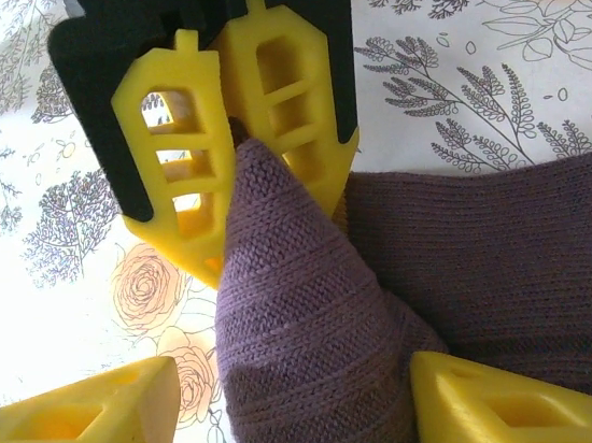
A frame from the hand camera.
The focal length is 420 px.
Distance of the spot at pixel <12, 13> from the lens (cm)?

29.9 centimeters

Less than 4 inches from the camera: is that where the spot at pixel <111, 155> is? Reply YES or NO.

YES

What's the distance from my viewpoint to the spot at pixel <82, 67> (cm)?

6.5 centimeters

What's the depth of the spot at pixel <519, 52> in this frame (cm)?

13.8 centimeters

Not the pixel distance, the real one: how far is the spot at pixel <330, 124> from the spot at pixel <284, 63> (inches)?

0.7 inches

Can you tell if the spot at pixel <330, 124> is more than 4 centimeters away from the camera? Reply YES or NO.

YES

